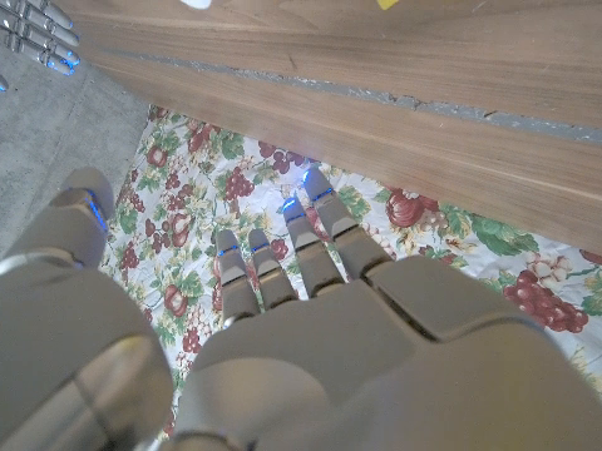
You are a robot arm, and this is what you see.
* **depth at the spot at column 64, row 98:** 74 cm
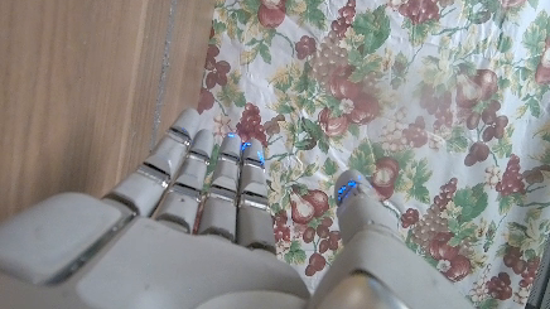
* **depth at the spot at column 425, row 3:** 60 cm
